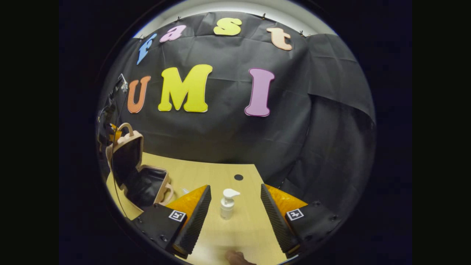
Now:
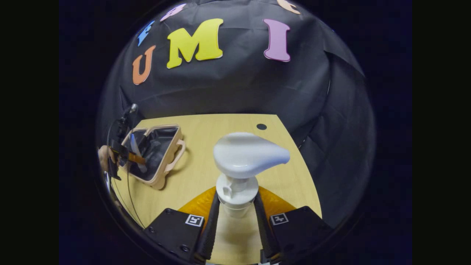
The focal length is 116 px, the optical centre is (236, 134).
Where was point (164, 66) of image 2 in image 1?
[155, 106]
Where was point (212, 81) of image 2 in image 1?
[197, 133]
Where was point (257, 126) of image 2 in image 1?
[235, 176]
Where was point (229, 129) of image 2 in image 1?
[210, 178]
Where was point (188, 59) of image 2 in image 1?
[177, 108]
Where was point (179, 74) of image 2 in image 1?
[168, 119]
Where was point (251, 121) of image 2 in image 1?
[230, 171]
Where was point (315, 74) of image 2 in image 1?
[292, 123]
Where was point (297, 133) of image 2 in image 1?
[273, 179]
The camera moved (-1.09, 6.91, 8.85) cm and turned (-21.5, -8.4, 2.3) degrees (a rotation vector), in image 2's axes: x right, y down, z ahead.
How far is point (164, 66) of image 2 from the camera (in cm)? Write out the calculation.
Same point in image 1: (155, 106)
Lens distortion: too large to triangulate
Depth ≈ 43.4 cm
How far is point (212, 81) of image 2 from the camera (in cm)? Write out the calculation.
Same point in image 1: (197, 133)
Lens distortion: too large to triangulate
Depth ≈ 53.5 cm
